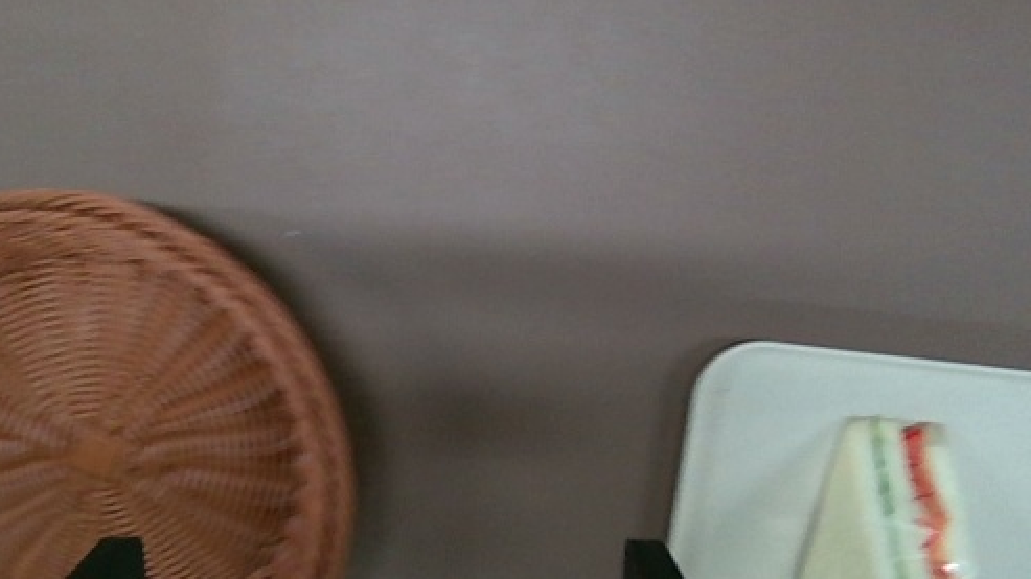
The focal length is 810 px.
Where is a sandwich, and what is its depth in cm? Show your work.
Location: (885, 552)
Endpoints: (800, 563), (969, 554)
Span in pixels = √((969 − 800)² + (563 − 554)²) = 169 px
True span ≈ 8.5 cm
Distance from the camera = focal length × true span / span in pixels = 810 × 8.5 / 169 = 40.7 cm
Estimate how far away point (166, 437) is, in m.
0.45
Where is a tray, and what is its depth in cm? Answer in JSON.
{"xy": [762, 446], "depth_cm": 43.4}
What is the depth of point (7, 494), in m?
0.46
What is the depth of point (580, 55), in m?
0.41
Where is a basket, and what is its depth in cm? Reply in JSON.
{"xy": [70, 446], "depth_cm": 45.1}
